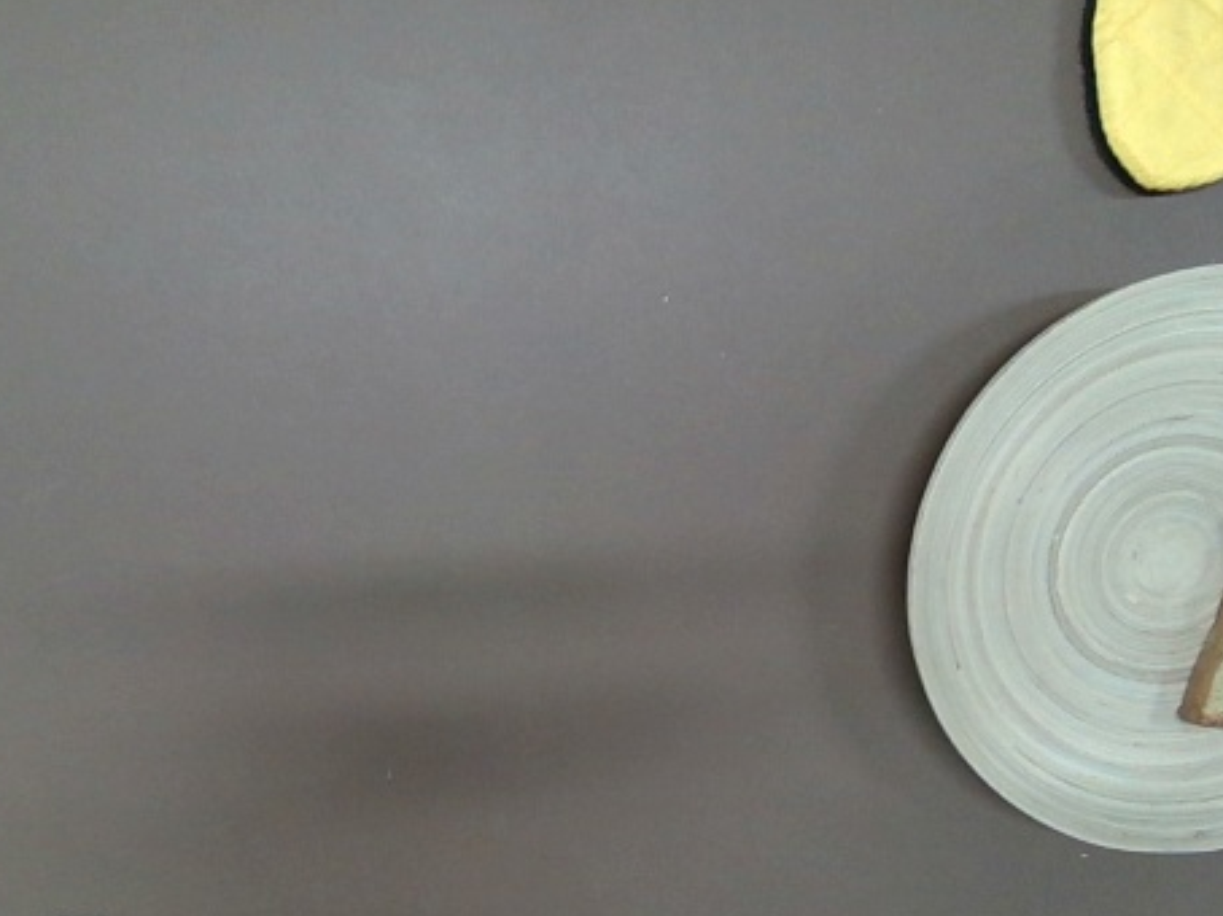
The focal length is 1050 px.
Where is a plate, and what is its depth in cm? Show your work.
Position in the image: (1108, 470)
Opposite edges: (1126, 289), (1126, 847)
Span in the image = 847 - 289 = 558 px
Real span: about 28.6 cm
Distance = focal length * real span / span in the image = 1050 * 28.6 / 558 = 53.8 cm
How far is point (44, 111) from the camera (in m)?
0.50
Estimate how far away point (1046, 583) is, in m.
0.53
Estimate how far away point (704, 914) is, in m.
0.58
